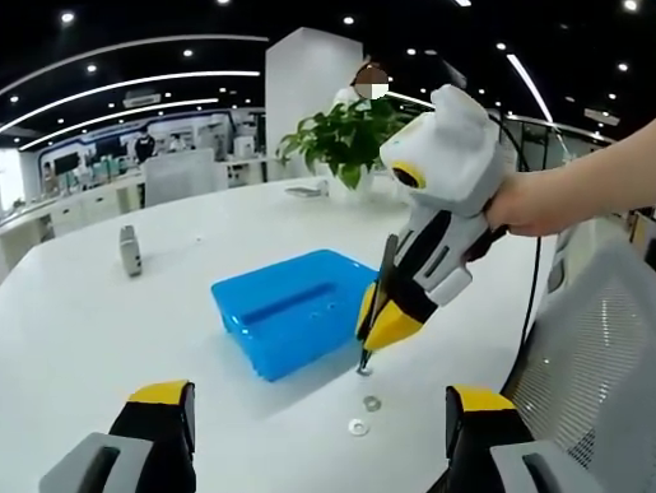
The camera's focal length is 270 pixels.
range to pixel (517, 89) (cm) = 321.8
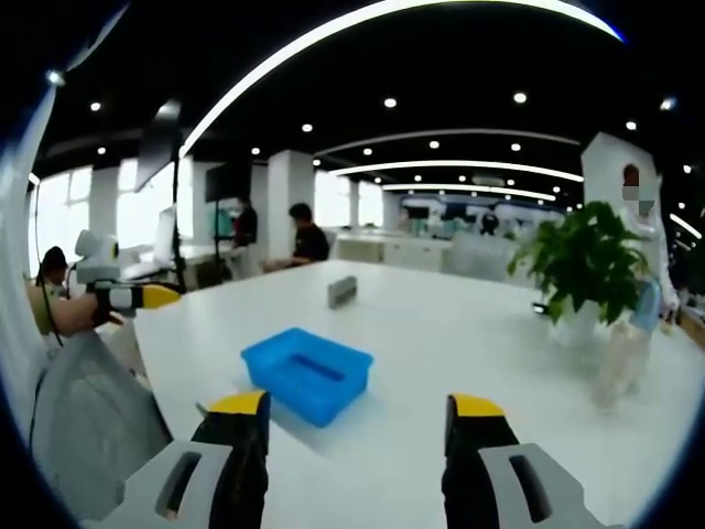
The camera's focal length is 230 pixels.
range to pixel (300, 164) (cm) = 356.1
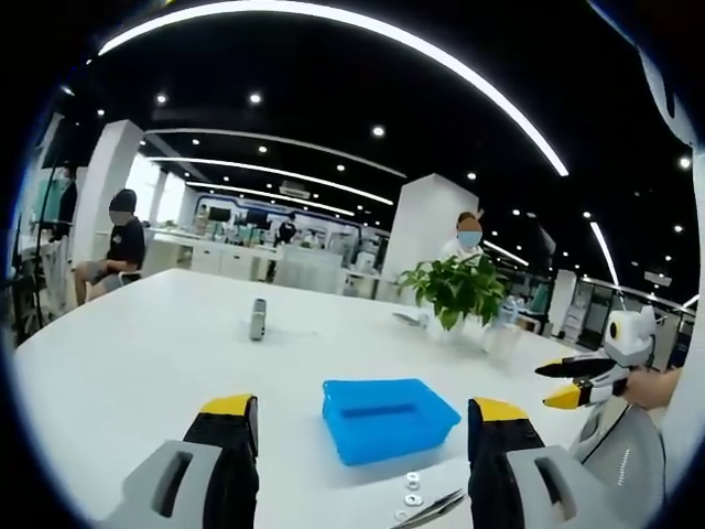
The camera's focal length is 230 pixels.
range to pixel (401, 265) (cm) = 312.5
